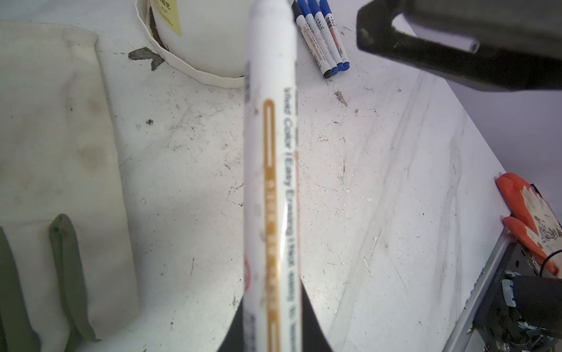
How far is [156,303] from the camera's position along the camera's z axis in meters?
0.154

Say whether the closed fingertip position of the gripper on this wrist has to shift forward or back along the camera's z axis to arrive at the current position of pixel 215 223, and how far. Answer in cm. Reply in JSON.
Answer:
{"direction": "forward", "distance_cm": 9.2}

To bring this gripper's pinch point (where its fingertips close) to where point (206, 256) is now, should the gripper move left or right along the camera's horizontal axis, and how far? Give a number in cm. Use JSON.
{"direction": "left", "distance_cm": 6.1}

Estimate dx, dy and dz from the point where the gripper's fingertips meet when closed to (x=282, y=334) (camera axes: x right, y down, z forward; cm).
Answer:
(0.2, -1.5, -4.7)

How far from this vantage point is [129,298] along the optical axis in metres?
0.143

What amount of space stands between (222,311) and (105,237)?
0.346ft

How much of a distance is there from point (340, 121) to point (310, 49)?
117 millimetres

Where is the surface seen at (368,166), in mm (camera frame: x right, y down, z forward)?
(131, -9, 282)

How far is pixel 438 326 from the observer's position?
0.245 metres

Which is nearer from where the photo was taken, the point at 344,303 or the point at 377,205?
the point at 344,303

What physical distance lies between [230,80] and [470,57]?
0.649 feet

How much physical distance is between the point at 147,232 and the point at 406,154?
0.363 m

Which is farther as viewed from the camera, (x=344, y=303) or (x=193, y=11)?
(x=344, y=303)

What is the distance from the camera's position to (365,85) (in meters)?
0.337

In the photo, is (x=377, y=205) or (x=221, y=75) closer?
(x=221, y=75)

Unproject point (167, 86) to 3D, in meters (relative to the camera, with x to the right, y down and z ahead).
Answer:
(-0.114, -0.085, 0.209)

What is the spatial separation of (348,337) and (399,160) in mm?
239

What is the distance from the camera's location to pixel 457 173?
1.180 feet

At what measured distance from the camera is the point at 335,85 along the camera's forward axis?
30.9cm

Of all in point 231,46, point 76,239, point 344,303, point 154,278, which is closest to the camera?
point 76,239

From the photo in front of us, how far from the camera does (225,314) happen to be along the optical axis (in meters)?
0.168

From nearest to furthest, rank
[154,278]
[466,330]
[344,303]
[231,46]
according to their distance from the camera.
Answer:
[154,278]
[231,46]
[344,303]
[466,330]

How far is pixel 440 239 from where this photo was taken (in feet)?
0.956

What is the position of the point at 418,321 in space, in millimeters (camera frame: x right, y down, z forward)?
(170, 165, 236)

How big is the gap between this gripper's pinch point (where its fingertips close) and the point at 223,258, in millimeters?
100

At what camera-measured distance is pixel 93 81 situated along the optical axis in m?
0.173
